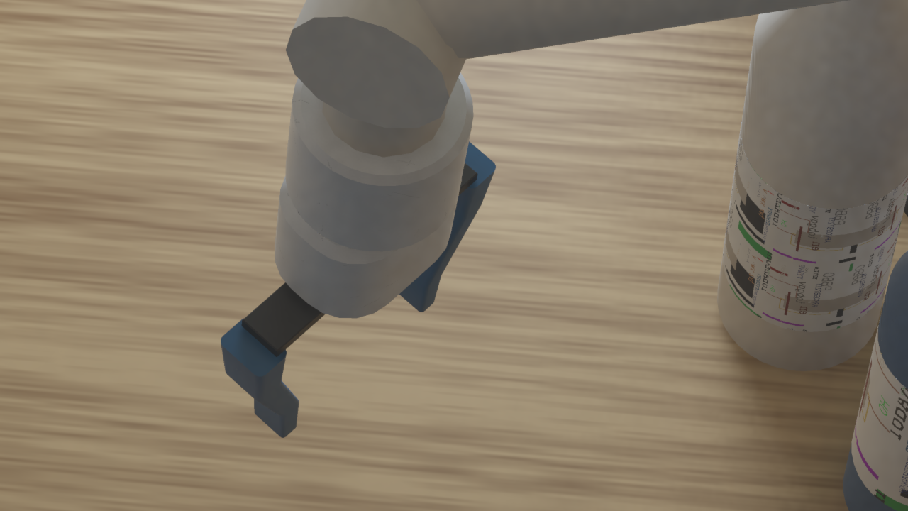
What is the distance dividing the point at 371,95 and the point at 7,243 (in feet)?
1.93

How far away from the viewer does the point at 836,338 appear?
159.0 cm

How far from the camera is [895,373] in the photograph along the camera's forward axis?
1434 mm

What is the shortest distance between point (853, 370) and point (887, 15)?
0.28 meters

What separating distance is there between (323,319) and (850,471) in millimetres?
294

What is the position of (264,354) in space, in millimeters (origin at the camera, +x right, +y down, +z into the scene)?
(-79, 41, 1254)

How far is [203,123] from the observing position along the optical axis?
169.9 cm

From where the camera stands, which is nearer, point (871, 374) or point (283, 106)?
point (871, 374)

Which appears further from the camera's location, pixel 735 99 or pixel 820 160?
pixel 735 99

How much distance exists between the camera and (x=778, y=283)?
154.9 centimetres

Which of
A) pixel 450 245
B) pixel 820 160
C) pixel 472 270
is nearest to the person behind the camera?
pixel 450 245

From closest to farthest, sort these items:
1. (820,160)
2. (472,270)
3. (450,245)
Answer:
(450,245), (820,160), (472,270)

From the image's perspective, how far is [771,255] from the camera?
1.53 m

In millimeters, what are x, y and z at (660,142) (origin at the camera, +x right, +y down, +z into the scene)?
(116, -63, 1693)

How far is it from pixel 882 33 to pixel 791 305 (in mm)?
208

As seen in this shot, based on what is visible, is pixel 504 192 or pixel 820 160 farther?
pixel 504 192

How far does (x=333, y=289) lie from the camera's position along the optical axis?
1.24 metres

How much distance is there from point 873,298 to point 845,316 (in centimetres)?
1.8

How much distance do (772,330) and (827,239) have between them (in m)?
0.10

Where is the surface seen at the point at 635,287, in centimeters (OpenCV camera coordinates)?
(9.9, 1.7, 164.1)

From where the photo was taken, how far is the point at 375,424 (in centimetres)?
159.4

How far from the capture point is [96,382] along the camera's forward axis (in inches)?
63.28

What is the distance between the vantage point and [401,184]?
116.5 cm
